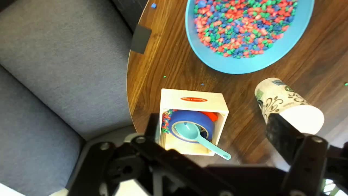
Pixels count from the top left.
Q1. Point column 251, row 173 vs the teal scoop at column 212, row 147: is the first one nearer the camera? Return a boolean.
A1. true

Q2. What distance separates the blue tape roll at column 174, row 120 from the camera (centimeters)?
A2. 41.9

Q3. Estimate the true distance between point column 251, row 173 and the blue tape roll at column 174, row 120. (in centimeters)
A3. 33.1

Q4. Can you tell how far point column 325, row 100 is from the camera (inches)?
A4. 17.8

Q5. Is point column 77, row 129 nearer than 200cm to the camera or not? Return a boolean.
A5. true

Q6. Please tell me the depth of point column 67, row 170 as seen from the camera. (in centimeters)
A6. 121.6

